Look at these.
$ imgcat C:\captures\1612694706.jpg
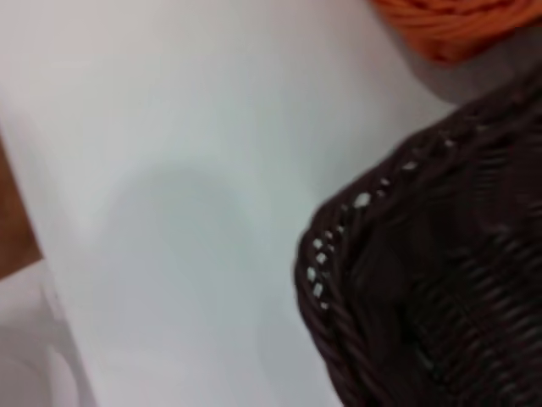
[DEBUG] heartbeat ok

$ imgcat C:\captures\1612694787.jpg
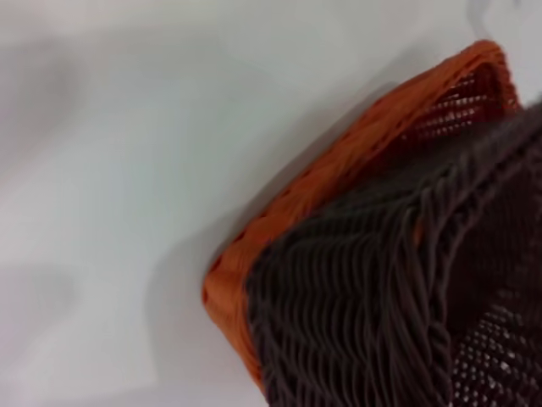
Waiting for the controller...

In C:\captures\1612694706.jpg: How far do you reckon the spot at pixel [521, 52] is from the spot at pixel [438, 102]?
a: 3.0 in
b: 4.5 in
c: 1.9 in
c: 1.9 in
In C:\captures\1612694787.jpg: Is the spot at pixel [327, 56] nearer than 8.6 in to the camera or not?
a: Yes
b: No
b: No
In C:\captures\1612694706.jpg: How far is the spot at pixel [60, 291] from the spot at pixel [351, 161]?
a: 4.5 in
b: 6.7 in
b: 6.7 in
